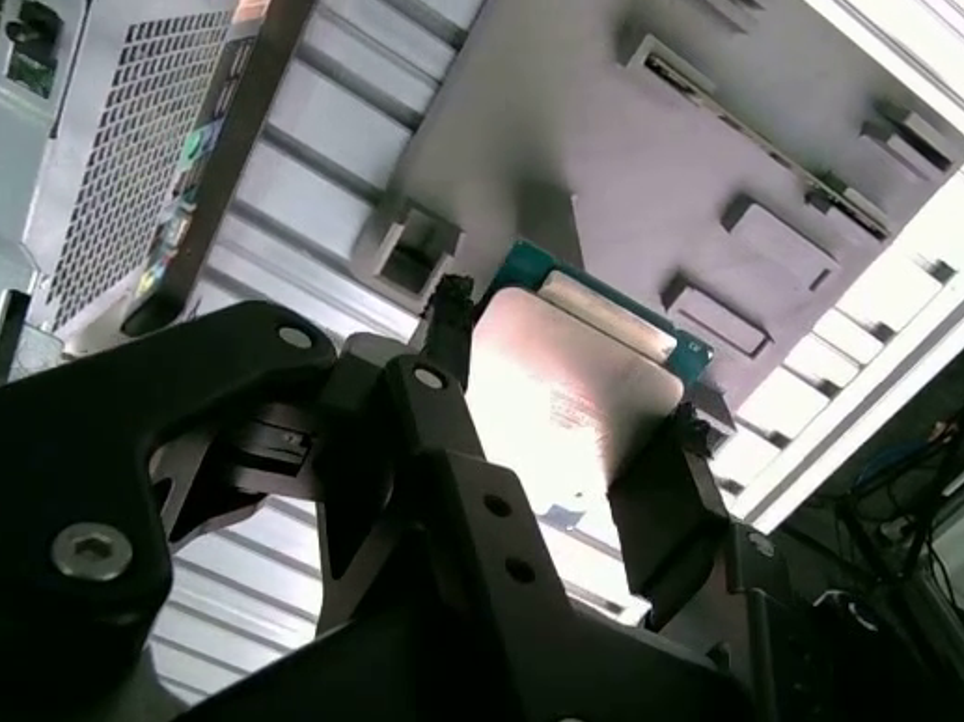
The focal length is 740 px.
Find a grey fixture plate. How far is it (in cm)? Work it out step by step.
Location: (539, 105)
Edges: (464, 48), (868, 265)
Size in pixels = √((868 - 464)² + (265 - 48)²) = 459 px
Real size ≈ 21.7 cm
Distance = focal length × real size / size in pixels = 740 × 21.7 / 459 = 35.0 cm
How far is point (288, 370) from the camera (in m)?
0.10
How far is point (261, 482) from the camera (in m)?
0.10
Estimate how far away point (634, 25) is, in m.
0.31
